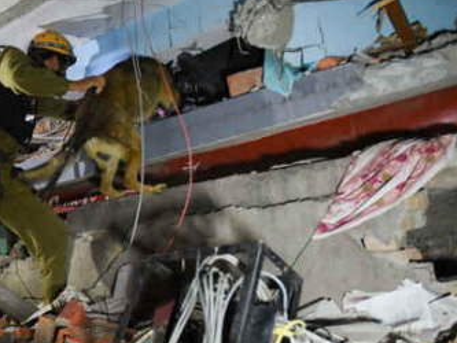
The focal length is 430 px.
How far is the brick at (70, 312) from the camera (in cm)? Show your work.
Edge pixels: (57, 318), (86, 318)
Physical size ≈ 21.7 cm
Apparent size = 86 - 57 = 29 px
Distance = focal length · physical size / apparent size = 430 · 21.7 / 29 = 321.8 cm
